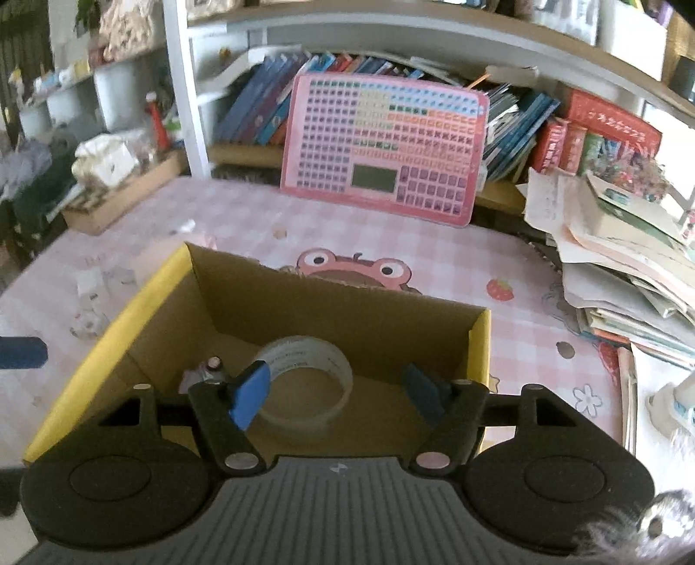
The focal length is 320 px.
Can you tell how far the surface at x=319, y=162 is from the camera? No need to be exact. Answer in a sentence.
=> From the lens, the surface at x=319, y=162 is about 50 cm away.
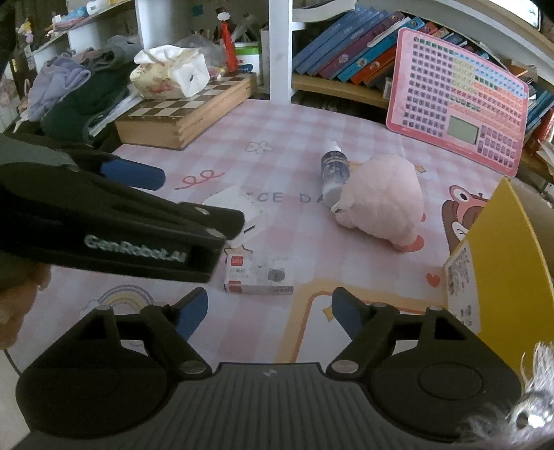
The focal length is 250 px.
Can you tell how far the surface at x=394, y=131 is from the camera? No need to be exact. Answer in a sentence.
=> From the lens, the surface at x=394, y=131 is about 41 cm away.
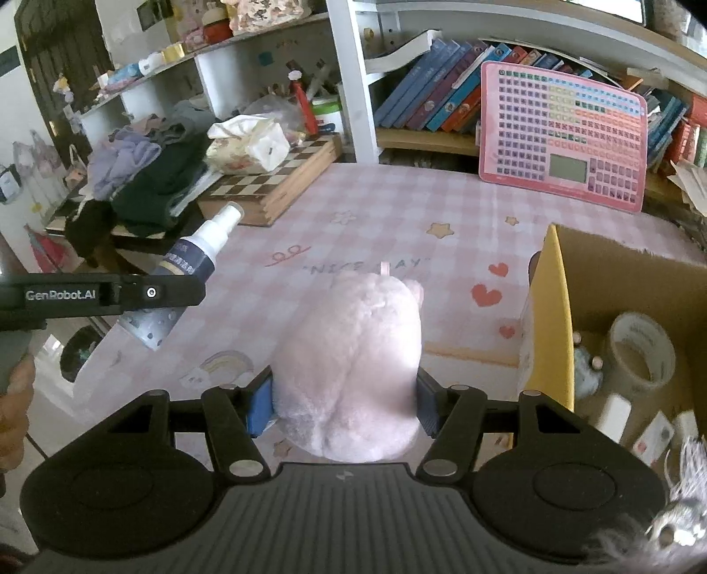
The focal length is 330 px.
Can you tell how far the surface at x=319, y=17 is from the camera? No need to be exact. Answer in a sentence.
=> From the lens, the surface at x=319, y=17 is about 46 cm away.
